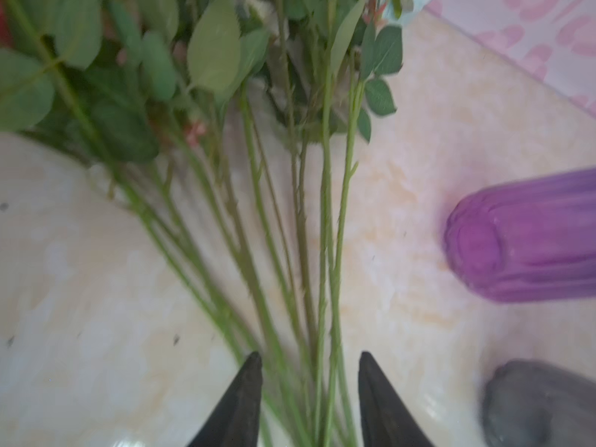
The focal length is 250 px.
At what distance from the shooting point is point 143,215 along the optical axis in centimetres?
18.0

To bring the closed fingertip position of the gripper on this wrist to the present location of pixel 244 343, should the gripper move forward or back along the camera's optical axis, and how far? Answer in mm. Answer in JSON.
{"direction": "forward", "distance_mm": 93}

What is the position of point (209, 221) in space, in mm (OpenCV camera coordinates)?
(-72, -2, 208)

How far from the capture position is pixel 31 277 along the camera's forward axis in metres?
0.176

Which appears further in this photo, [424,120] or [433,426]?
[424,120]

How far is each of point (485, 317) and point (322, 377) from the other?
0.618ft

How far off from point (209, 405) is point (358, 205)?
0.196 meters

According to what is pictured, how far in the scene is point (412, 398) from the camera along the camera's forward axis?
0.219m

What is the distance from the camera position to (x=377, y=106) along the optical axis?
0.782 ft

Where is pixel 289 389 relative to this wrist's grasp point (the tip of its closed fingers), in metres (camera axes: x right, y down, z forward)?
(-0.010, 0.063, 0.088)

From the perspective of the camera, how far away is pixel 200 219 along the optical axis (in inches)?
8.15

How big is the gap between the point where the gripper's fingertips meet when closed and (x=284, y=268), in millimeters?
121

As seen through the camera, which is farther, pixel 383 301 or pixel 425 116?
pixel 425 116

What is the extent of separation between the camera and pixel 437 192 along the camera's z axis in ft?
0.885

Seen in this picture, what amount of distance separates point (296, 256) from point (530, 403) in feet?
0.781

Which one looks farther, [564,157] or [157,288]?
[564,157]

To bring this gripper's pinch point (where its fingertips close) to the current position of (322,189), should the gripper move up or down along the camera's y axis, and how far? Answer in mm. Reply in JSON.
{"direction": "up", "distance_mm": 76}

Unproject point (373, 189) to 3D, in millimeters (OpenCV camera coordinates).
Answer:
(77, -32, 251)

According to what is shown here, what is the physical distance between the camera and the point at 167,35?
15.9cm

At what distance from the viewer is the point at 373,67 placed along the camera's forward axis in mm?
224

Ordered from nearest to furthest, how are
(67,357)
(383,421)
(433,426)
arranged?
(383,421)
(67,357)
(433,426)

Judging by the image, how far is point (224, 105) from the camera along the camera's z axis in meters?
0.175

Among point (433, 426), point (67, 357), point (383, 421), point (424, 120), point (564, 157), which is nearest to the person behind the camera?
point (383, 421)

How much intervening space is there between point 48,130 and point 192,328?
15.4cm

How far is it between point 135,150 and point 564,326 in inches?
18.11

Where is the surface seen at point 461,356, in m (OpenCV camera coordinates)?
(0.160, 0.122, 0.237)

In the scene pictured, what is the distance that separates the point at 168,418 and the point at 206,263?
0.101 m
